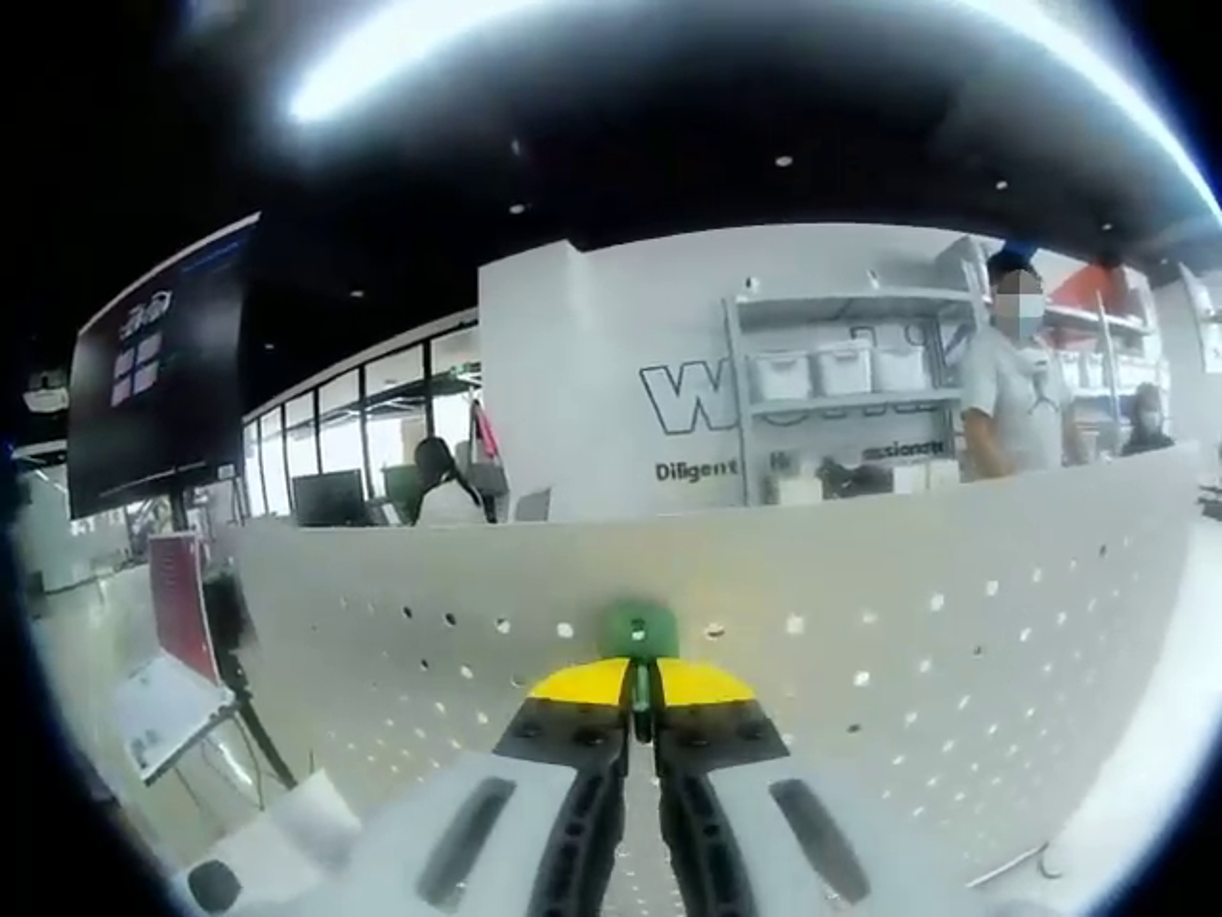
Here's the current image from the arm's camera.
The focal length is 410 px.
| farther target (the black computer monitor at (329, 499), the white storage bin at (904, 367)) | black computer monitor |
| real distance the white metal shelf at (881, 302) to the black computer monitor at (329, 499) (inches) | 141.4 |
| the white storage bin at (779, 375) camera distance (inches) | 73.9 |
